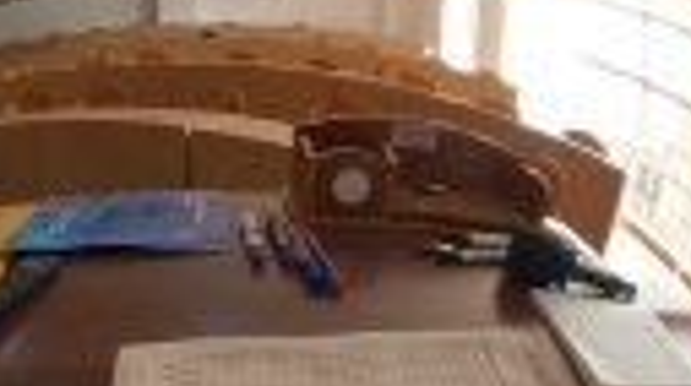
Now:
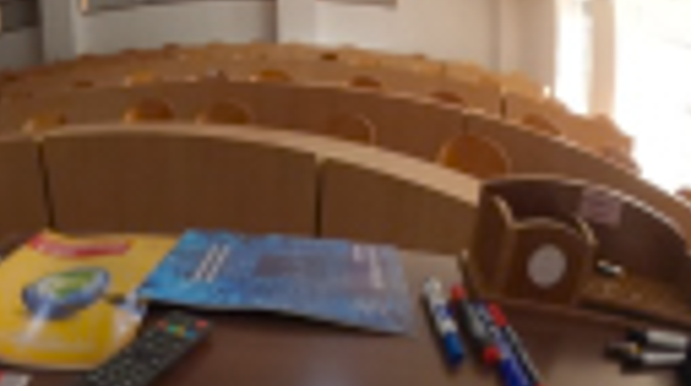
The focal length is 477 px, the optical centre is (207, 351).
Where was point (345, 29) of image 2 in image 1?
[225, 6]
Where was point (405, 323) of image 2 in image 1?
[219, 243]
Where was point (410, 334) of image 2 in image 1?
[223, 250]
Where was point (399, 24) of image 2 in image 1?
out of view
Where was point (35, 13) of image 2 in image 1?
out of view
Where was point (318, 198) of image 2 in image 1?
[187, 165]
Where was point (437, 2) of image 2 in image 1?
out of view
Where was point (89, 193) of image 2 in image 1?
out of view
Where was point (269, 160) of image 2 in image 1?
[140, 136]
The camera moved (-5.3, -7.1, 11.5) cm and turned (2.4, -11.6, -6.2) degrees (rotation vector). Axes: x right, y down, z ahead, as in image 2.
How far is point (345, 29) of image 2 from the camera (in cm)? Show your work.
In image 1: (225, 6)
Lens distortion: too large to triangulate
Depth by eye ≈ 539.2 cm
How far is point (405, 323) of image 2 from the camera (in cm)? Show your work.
In image 1: (219, 243)
Lens distortion: too large to triangulate
Depth by eye ≈ 44.1 cm
